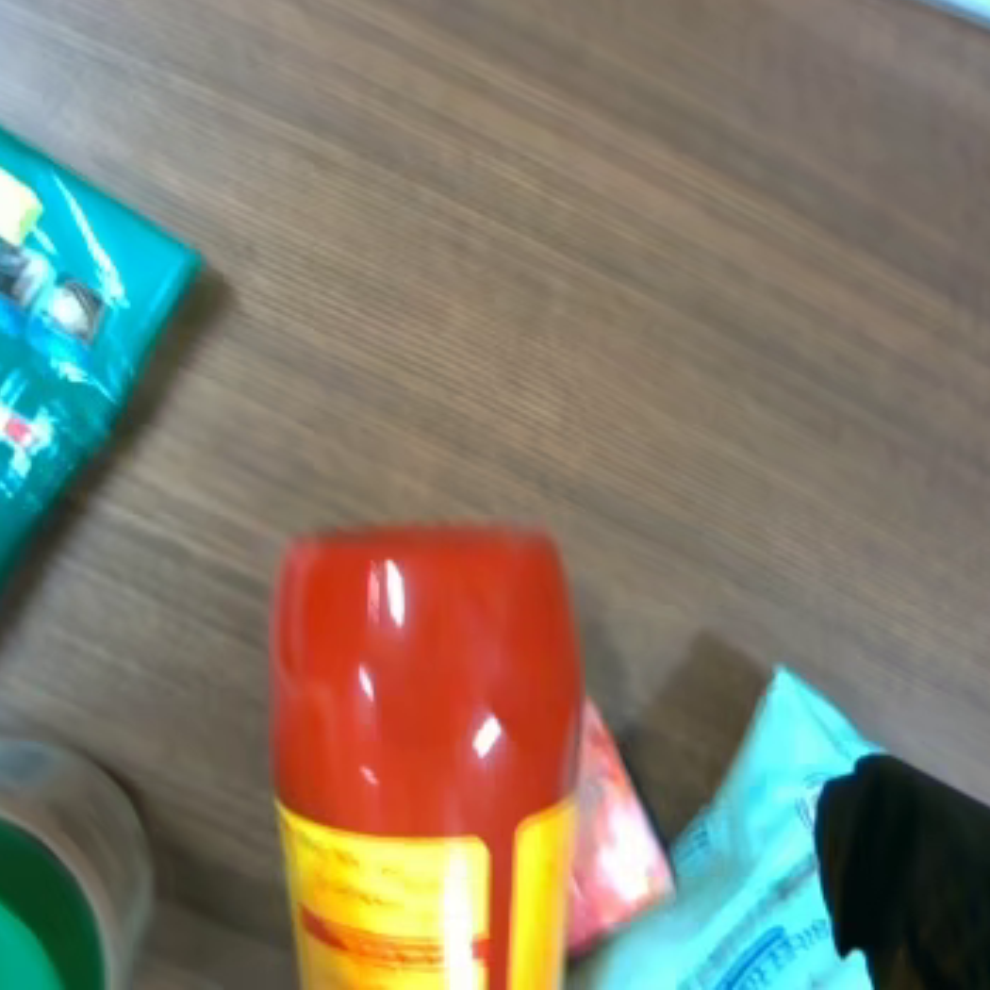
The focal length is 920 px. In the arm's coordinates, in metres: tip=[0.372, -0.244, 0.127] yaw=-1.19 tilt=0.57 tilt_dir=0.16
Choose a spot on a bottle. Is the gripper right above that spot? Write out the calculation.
Bottle: at (425, 660)
Going straight down, the gripper lands at: (350, 714)
Offset right in the image ~ 0.013 m
Offset up in the image ~ 0.010 m
Image right, in the arm's axes = (cos(yaw), sin(yaw)) = (cos(-1.19), sin(-1.19)) = (0.372, -0.928)
Image up, in the arm's axes = (-sin(yaw), cos(yaw)) = (0.928, 0.372)
Move = offset right * image right + offset up * image up = 0.013 * (0.372, -0.928) + 0.010 * (0.928, 0.372) = (0.014, -0.008) m
Goal = tip + move = (0.372, -0.244) + (0.014, -0.008) = (0.386, -0.252) m
Distance to move = sqrt(0.014**2 + (-0.008)**2) = 0.016 m
Lined up (within 0.02 m)? 0.016 < 0.02, so yes
